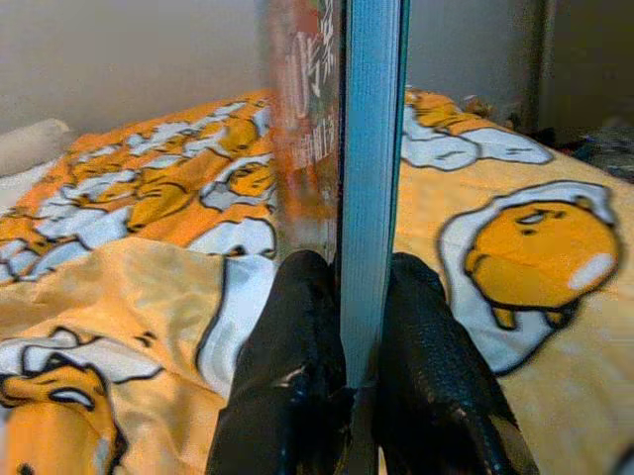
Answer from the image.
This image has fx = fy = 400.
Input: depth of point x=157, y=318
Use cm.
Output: Around 34.3 cm.
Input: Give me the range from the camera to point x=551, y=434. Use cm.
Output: The depth is 24.4 cm.
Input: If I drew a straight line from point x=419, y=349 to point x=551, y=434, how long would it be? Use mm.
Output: Estimated: 246 mm.
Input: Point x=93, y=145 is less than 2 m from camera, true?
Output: yes
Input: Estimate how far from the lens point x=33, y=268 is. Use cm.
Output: Approximately 50.6 cm.
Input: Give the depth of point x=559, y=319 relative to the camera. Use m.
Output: Approximately 0.291 m.
